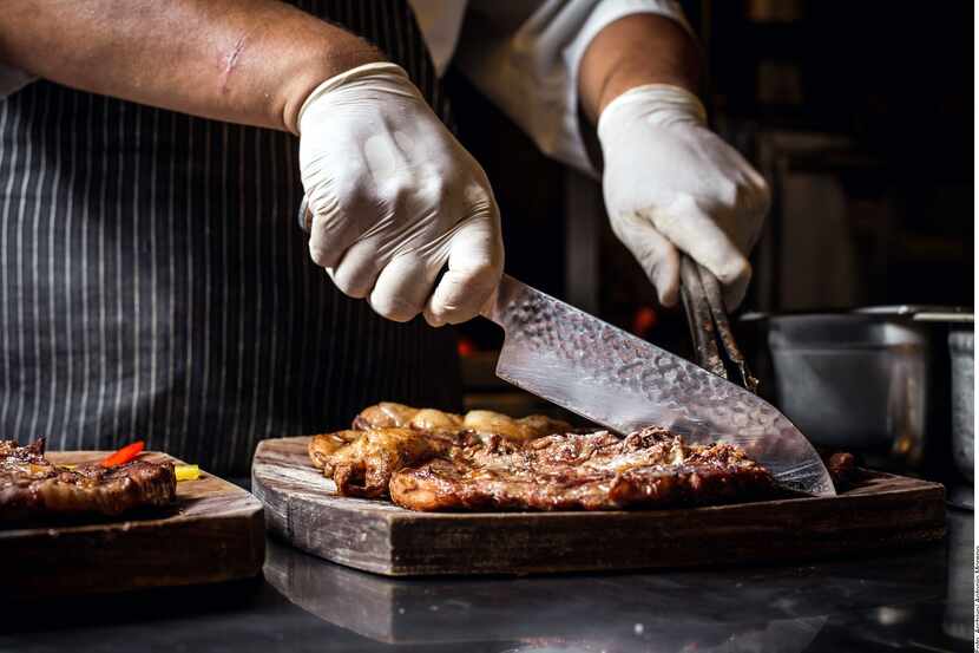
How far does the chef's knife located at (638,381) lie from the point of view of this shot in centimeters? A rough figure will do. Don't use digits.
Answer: Eighty-eight centimetres.
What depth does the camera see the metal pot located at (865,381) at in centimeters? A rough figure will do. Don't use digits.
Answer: Ninety-eight centimetres.
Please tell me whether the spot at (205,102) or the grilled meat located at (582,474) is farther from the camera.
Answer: The spot at (205,102).
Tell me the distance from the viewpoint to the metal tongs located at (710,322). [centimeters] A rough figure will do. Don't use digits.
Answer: Ninety-six centimetres.
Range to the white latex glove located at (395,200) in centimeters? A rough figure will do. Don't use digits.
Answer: Ninety centimetres.
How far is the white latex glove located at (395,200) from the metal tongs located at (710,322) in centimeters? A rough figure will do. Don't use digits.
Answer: Twenty centimetres.
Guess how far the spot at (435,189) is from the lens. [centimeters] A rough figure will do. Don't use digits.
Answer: Ninety centimetres.
